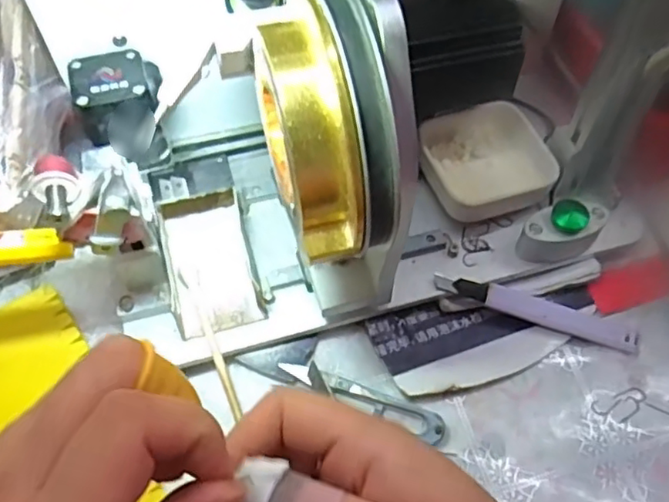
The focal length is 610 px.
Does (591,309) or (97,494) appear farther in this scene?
(591,309)

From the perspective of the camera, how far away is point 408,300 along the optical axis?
1.230 ft

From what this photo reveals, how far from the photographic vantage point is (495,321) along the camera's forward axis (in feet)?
1.267

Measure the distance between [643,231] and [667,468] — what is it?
0.158 meters

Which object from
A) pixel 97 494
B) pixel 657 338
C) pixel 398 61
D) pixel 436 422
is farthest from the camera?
pixel 657 338

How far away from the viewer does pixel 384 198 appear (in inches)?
9.87

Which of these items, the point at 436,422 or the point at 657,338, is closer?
the point at 436,422

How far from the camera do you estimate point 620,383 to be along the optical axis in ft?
1.206

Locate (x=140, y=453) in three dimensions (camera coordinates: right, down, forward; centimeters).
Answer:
(-4.8, 5.1, 15.2)

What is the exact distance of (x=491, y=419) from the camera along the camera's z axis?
1.169ft

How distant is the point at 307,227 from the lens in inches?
10.42

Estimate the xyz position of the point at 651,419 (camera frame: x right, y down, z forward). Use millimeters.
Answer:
(192, 102, 354)

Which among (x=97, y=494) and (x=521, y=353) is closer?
(x=97, y=494)

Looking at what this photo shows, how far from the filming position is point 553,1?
1.465ft

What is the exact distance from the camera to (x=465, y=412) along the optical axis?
35.7cm

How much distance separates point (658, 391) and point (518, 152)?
0.185m

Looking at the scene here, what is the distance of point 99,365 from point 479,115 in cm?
33.3

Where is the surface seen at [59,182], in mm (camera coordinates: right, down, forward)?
(-121, -30, 278)

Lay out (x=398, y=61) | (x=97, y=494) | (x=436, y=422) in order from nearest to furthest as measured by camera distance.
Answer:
(x=97, y=494) → (x=398, y=61) → (x=436, y=422)

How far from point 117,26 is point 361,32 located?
19.9 cm

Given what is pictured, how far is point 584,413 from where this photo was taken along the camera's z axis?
358 millimetres

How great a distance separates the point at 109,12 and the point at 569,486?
377 millimetres

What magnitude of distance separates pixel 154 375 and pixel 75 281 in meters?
0.264
